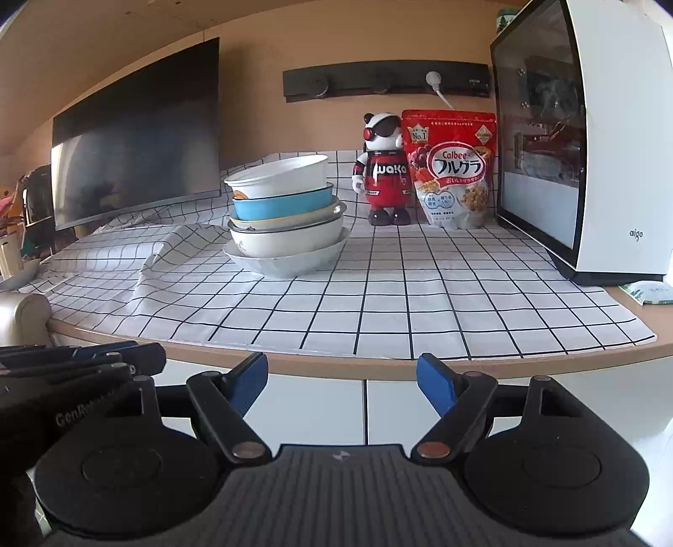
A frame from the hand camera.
1. How far into the scene is point (199, 62), counting from the camera?
approx. 22.8 inches
2. Depth of point (454, 218) from the viewer?
approx. 23.4 inches
3. How much distance separates the camera from point (333, 280)?
approx. 15.8 inches
4. How far away does point (494, 364) sit from the point where this was shot?
approx. 8.9 inches
5. depth from camera for point (430, 520)
approx. 1.5 inches
6. Roughly how far is point (371, 73) from point (430, 520) in the actual scene?
approx. 30.8 inches
7. Tell me the distance from the viewpoint to point (371, 73).
approx. 24.2 inches
